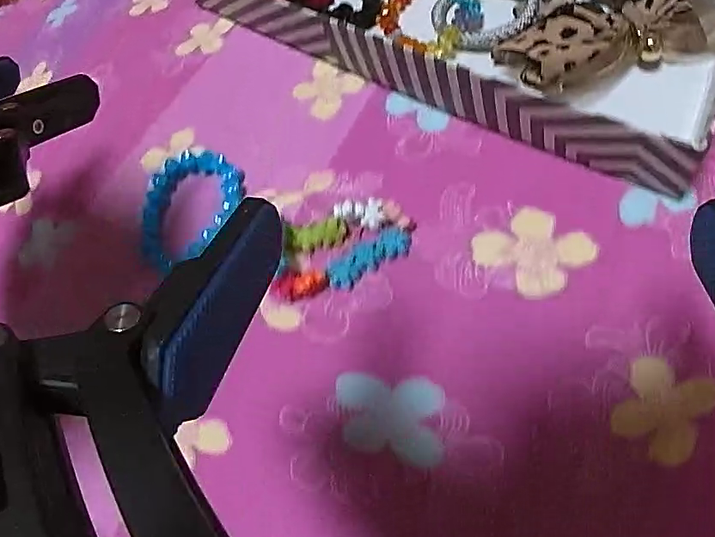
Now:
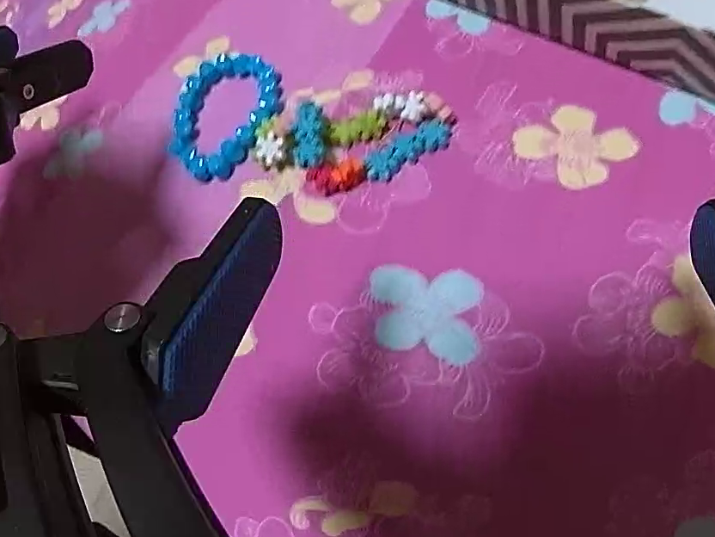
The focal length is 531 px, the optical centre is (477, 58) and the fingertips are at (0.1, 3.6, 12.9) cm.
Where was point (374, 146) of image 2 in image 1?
[335, 253]
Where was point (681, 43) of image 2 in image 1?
[641, 148]
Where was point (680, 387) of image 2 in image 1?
[637, 486]
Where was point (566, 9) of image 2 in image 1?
[524, 113]
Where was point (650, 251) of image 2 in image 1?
[608, 357]
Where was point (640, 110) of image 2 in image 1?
[600, 211]
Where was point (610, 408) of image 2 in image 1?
[571, 505]
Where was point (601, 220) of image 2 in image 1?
[559, 327]
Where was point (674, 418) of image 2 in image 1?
[631, 512]
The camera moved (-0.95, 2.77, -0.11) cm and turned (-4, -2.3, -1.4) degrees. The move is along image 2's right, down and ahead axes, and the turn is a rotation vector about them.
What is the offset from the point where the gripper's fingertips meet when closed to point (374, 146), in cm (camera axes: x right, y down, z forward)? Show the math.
Match in image 1: (335, 253)
Lens distortion: too large to triangulate
Depth ≈ 20.7 cm
Right of the camera = (x - centre x) × depth / focal length = (374 - 477) × 20.7 / 531 = -4.0 cm
Down from the camera = (y - centre y) × depth / focal length = (146 - 58) × 20.7 / 531 = 3.4 cm
Offset = (right, down, depth) - fingertips = (-4.0, 3.4, 20.7) - (0.1, 3.6, 12.9) = (-4.1, -0.2, 7.8) cm
Is that point where the fingertips would close? no
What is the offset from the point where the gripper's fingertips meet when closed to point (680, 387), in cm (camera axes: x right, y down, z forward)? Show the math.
Match in image 1: (637, 486)
Lens distortion: too large to triangulate
Depth ≈ 13.4 cm
Right of the camera ≈ 6.3 cm
Down from the camera ≈ 10.3 cm
Offset = (right, down, depth) - fingertips = (6.3, 10.3, 13.4) - (0.1, 3.6, 12.9) = (6.2, 6.7, 0.5) cm
Is that point where the fingertips would close? no
